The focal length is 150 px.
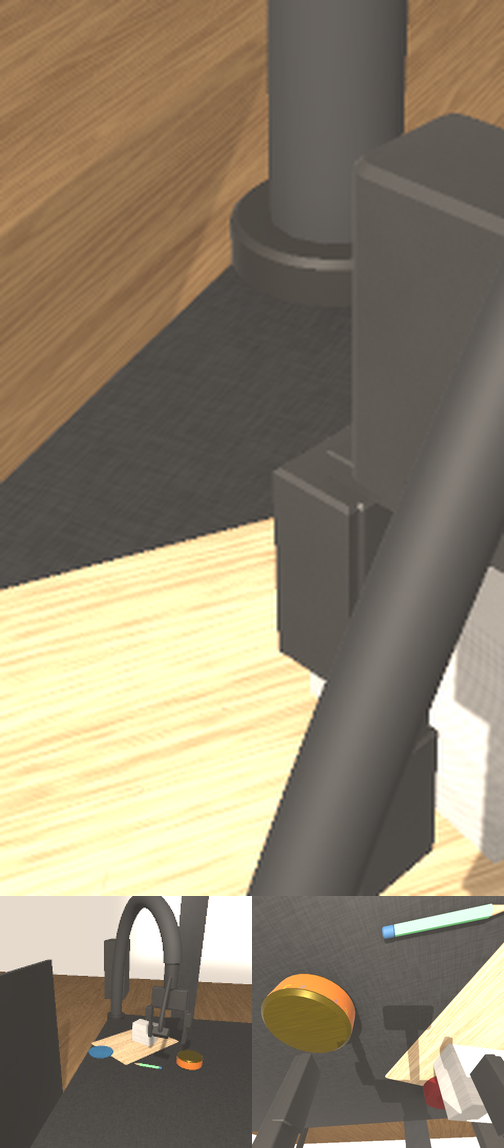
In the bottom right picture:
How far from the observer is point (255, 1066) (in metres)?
0.266

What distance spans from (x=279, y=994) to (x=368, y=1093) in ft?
0.917

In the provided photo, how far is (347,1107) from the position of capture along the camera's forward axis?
0.393 metres

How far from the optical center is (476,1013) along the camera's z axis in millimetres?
175

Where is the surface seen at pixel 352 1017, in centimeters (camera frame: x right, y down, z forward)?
(-2.6, -0.5, 15.6)

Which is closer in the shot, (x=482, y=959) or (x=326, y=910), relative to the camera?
(x=326, y=910)

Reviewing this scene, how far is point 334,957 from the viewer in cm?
13.5

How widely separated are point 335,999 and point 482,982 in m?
0.140

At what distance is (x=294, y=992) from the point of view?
12.2 cm

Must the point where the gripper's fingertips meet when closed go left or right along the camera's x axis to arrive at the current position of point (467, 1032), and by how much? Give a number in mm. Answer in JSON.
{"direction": "right", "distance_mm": 102}

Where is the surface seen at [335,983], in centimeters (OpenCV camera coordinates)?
(-4.1, -3.7, 14.8)

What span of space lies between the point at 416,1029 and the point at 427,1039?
0.084ft

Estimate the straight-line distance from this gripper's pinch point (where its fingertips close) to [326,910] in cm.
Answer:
12.2

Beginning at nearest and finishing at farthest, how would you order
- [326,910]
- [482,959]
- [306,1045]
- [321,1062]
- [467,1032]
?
1. [326,910]
2. [482,959]
3. [306,1045]
4. [467,1032]
5. [321,1062]

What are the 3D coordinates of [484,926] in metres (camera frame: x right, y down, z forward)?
(0.082, -0.073, 0.117)

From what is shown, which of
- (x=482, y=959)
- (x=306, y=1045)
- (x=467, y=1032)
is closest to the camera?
(x=482, y=959)

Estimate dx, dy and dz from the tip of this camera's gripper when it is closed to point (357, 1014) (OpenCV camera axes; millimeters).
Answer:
(-36, -37, 77)

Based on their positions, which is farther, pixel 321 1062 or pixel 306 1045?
pixel 321 1062

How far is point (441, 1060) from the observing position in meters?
0.223

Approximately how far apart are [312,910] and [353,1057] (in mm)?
188

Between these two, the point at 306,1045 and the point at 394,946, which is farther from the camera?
the point at 306,1045

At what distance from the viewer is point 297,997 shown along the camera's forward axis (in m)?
0.123

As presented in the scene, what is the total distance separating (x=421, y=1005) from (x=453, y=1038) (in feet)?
0.245

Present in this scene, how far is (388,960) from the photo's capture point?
0.447 ft

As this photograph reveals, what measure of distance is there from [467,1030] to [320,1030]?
0.174 m

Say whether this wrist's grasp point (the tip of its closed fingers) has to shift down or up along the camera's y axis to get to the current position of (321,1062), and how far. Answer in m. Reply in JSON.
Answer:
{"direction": "down", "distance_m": 0.038}

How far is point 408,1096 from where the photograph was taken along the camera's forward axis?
34.0cm
